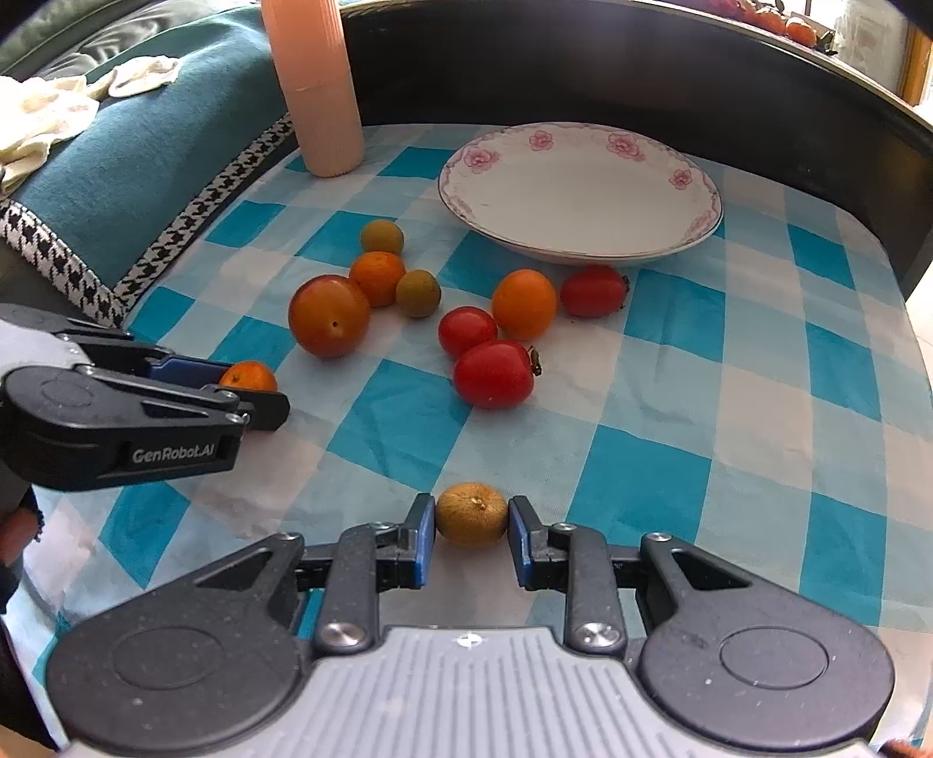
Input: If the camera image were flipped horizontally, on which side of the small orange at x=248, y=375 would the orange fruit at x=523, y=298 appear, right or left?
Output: Left.
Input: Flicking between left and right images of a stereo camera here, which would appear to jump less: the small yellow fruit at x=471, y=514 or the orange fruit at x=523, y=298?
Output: The orange fruit.
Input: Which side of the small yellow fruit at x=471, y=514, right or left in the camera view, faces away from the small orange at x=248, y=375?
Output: Right.
